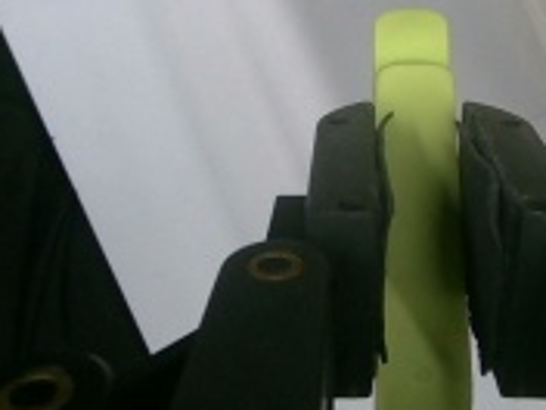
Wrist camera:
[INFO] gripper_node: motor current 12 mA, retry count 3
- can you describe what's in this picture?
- A dark robot gripper has its two jaws on either side of a long yellow-green object, with a pale whitish-grey surface behind it.
- Say how far the point at (333, 85) is from the point seen at (423, 240).
- It comes to 33.0 centimeters.
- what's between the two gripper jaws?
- A yellow-green object is between the jaws.
- I'd like the distance from the camera to the point at (63, 240).
- 51.1 centimeters from the camera.
- What distance separates the point at (153, 321) from the camera?
- It's 43.4 centimeters away.
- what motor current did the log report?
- The log reported a motor current of 12 mA.
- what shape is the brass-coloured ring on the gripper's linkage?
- round, looks oval at this angle
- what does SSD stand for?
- solid-state drive
